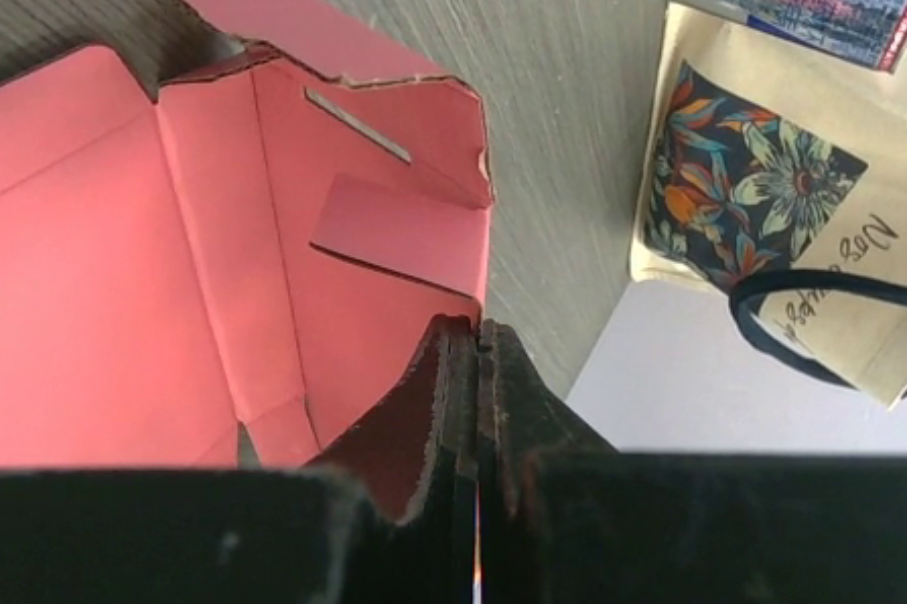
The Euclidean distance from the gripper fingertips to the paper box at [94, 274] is 9 cm.
